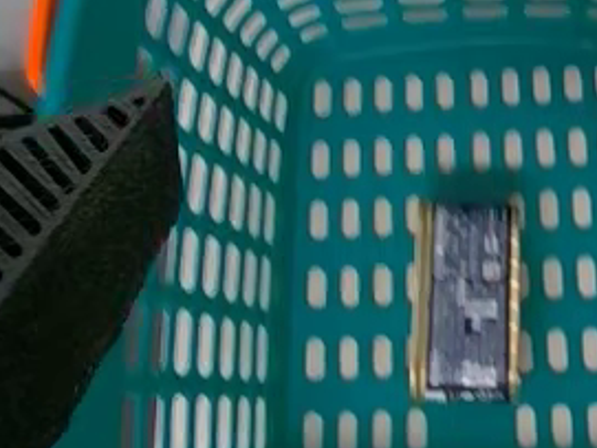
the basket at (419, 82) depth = 495 mm.
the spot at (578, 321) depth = 446 mm.
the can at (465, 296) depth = 410 mm.
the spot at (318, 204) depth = 495 mm.
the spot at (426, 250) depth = 420 mm.
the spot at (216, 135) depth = 422 mm.
